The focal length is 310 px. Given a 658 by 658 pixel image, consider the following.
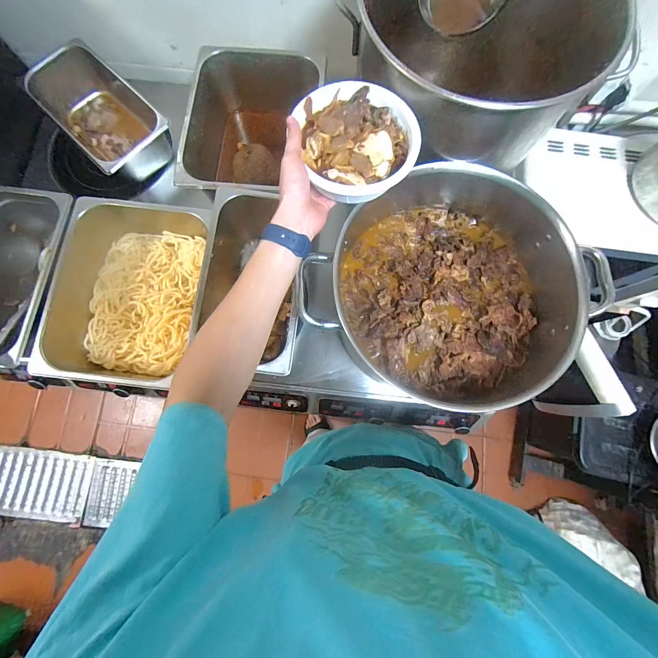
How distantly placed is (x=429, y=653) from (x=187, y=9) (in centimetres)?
109.4

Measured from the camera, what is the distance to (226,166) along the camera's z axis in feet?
2.435

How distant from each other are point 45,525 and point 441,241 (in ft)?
6.812

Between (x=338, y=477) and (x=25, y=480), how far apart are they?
6.522 ft

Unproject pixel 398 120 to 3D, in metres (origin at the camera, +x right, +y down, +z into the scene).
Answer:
(0.097, -0.291, 0.435)

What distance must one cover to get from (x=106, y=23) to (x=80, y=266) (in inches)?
22.43

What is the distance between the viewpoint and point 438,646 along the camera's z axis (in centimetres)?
17.2

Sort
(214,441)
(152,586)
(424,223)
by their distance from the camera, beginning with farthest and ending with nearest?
(424,223)
(214,441)
(152,586)

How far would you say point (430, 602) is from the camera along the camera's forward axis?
0.199m

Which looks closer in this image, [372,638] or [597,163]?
[372,638]

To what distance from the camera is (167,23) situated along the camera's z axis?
2.336ft

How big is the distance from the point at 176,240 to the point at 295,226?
38.1 centimetres

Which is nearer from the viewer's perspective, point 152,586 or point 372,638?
point 372,638

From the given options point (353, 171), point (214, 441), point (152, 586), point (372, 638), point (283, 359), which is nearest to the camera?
point (372, 638)

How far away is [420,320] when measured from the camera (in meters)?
0.530

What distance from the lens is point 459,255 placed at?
545mm

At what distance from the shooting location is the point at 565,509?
129.8cm

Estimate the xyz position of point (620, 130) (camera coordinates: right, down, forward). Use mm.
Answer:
(666, -455, 717)

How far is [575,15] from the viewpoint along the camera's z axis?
1.586ft

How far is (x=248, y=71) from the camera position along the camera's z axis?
650mm

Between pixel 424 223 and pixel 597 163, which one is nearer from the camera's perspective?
pixel 424 223

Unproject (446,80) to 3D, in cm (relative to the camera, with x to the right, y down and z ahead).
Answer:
(23.7, -49.9, 63.0)

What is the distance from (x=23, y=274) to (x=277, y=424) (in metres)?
1.122
